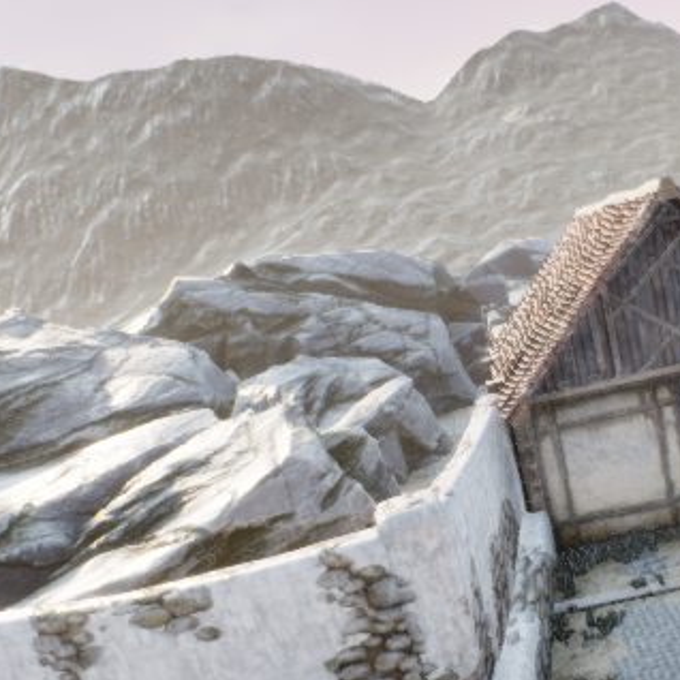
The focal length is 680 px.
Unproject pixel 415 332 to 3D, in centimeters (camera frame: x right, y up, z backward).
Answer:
(317, 22, -2750)

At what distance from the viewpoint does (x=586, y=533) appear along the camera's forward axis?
37.3 ft

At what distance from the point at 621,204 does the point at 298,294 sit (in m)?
19.1

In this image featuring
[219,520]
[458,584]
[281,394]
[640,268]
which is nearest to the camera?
[458,584]

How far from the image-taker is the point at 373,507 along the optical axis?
40.0 ft

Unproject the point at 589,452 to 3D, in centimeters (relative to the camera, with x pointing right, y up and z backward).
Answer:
(434, -196, -1121)

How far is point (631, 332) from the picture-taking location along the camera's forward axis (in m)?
10.6

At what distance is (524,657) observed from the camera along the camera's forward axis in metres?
7.51

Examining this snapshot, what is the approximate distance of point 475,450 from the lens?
31.4ft

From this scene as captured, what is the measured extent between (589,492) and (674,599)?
8.18 ft

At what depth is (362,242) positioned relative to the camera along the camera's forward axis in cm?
7841

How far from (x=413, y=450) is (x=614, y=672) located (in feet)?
38.3

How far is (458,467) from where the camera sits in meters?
8.79

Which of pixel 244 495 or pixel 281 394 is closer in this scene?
pixel 244 495

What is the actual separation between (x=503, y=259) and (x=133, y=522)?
97.7ft

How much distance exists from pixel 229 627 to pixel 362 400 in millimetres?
13647

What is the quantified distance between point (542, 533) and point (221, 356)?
63.9 ft

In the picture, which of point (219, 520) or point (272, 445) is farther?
point (272, 445)

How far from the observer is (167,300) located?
98.4 feet

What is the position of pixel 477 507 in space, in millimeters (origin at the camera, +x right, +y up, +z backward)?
(1846, -2248, -8771)

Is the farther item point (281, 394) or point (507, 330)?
point (281, 394)

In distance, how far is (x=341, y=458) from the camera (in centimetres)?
1404

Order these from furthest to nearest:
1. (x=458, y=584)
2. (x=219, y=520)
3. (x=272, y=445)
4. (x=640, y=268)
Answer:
(x=272, y=445)
(x=219, y=520)
(x=640, y=268)
(x=458, y=584)
